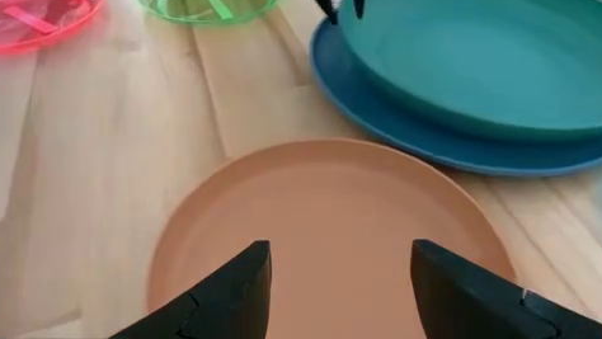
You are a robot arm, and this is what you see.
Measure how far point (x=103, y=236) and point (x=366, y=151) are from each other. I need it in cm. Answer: 16.8
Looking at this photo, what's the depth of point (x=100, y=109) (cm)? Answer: 32.0
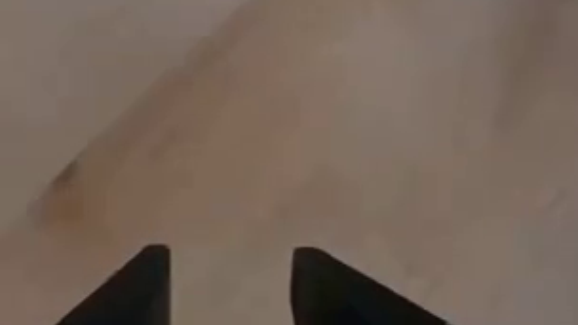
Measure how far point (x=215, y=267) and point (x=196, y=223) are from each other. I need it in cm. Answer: 1.4
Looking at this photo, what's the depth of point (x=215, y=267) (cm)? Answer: 16.8
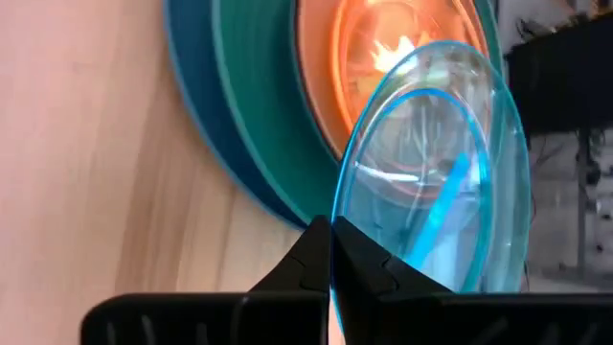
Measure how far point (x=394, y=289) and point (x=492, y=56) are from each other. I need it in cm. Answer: 25.8
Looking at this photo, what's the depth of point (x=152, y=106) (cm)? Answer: 15.7
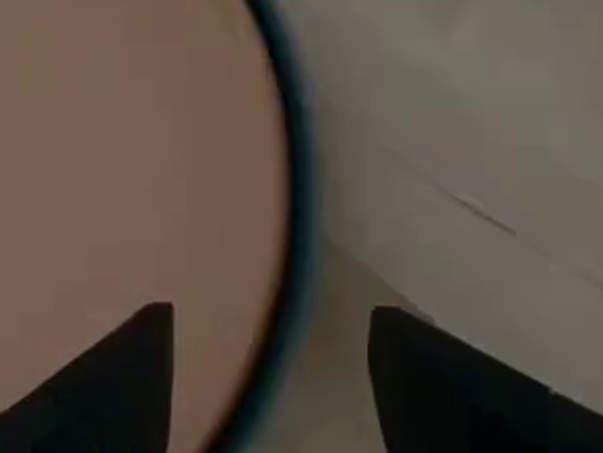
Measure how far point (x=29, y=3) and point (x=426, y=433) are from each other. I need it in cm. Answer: 15.5
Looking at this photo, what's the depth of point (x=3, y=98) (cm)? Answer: 17.6
